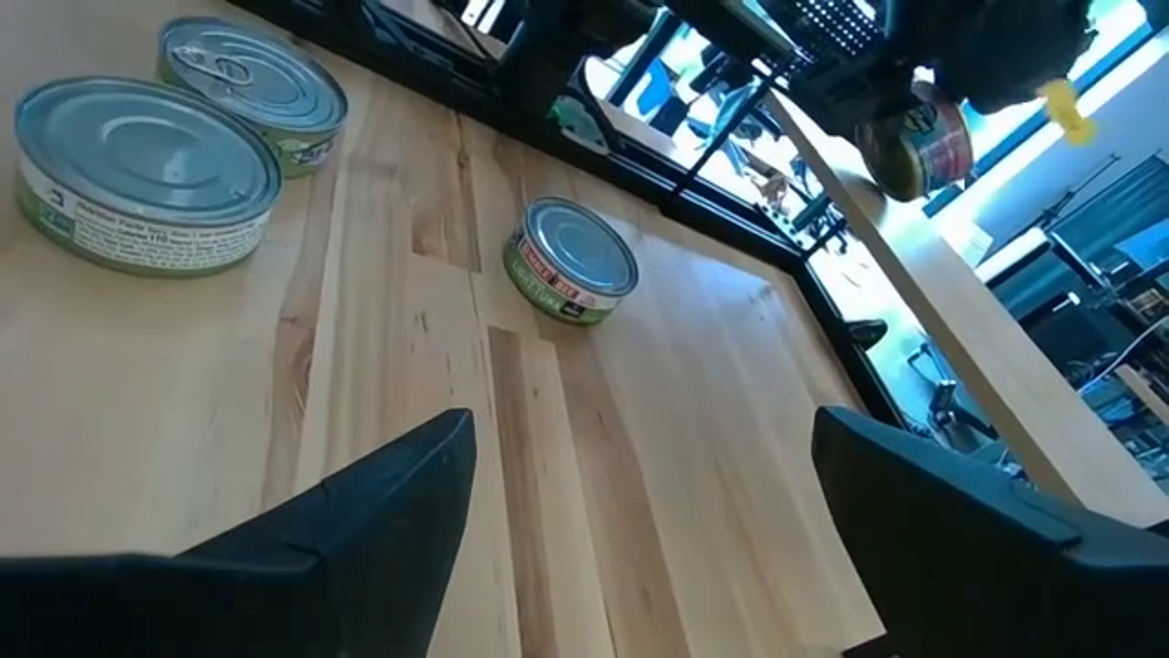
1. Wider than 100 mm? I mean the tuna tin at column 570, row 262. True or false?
false
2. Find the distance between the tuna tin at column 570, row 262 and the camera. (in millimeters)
Approximately 363 mm.
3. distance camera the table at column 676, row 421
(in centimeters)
37.8 cm or so.
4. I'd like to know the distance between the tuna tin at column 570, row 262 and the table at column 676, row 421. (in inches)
Around 4.8 in, point to point.
